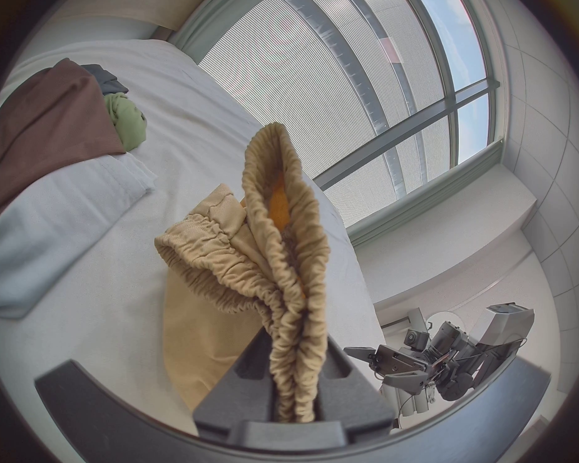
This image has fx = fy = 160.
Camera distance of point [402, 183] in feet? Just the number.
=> 5
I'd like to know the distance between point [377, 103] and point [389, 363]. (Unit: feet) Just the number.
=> 5
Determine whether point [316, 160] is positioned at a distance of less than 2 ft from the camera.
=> no
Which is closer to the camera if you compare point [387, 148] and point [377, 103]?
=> point [377, 103]
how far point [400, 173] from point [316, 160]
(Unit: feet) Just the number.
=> 3
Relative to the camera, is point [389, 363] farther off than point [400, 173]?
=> no
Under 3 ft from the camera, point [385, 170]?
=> no
